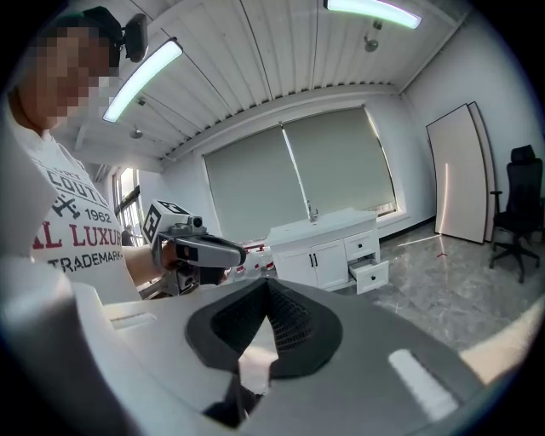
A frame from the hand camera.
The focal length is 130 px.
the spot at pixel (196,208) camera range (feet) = 8.1
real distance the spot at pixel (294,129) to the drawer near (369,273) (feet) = 8.3
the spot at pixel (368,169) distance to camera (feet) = 6.6
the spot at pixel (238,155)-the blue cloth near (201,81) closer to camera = Not in this picture.
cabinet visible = Yes.
